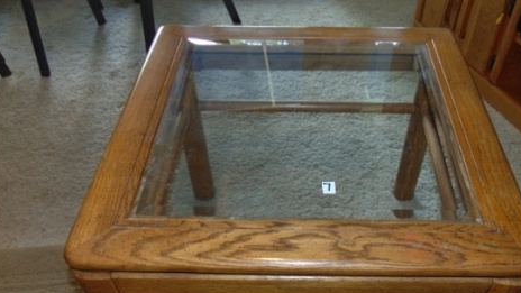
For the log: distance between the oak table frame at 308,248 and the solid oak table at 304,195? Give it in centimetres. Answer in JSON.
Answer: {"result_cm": 20.4}
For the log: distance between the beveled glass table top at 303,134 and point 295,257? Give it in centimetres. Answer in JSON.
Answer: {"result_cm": 42.7}
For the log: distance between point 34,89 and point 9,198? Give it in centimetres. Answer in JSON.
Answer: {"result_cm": 47.9}
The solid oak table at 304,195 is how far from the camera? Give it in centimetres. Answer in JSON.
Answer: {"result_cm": 104.3}
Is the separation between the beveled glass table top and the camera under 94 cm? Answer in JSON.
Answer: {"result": false}
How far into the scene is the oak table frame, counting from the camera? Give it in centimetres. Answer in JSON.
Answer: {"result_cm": 85.5}
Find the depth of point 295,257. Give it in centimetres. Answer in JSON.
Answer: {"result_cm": 84.6}
